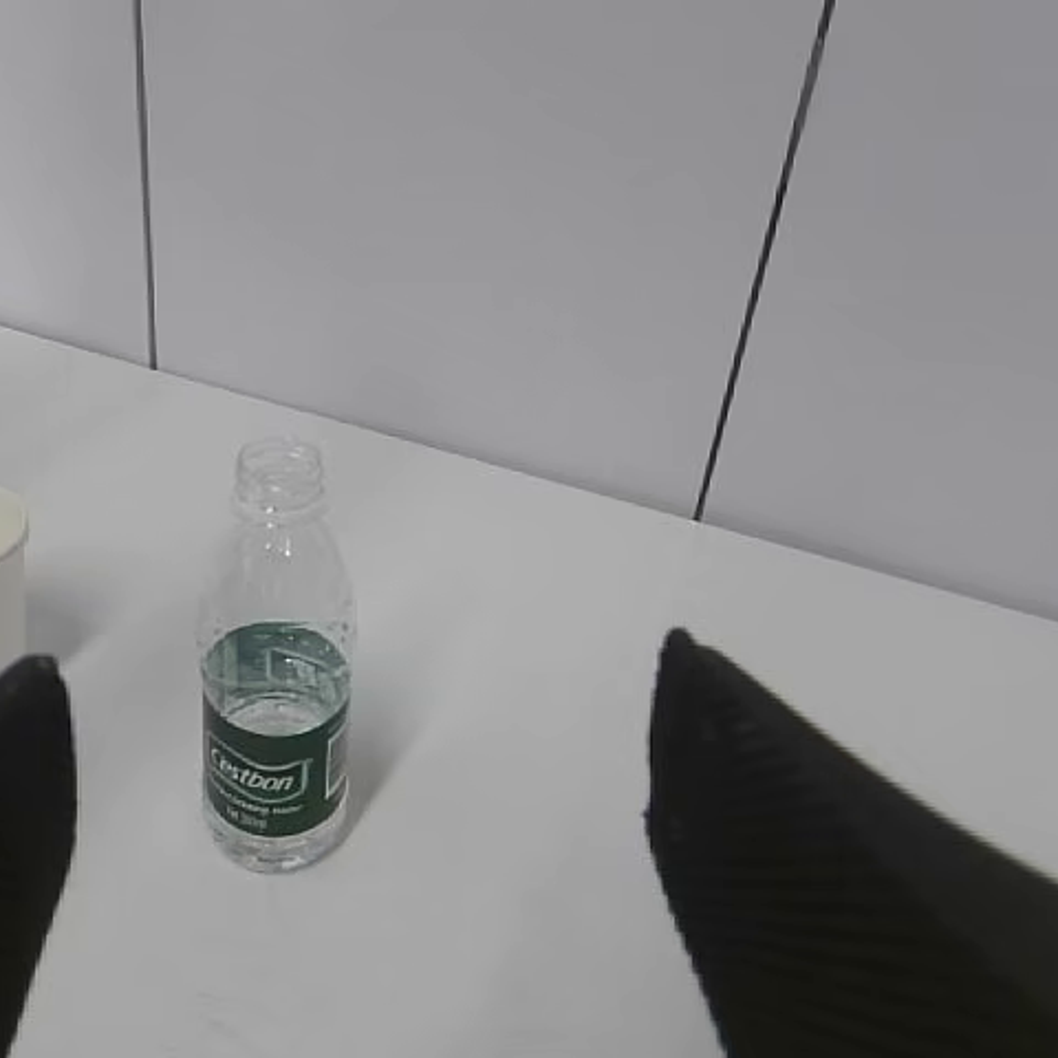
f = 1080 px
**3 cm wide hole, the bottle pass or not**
No.

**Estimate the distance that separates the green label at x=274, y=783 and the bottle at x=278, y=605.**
7.4 cm.

